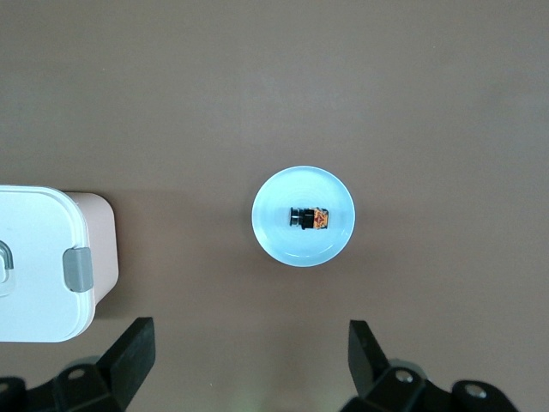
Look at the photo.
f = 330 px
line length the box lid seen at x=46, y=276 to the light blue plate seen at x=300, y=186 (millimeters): 424
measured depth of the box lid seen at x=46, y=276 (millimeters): 482
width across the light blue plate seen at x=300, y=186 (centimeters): 18.4
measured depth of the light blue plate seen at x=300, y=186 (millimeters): 604
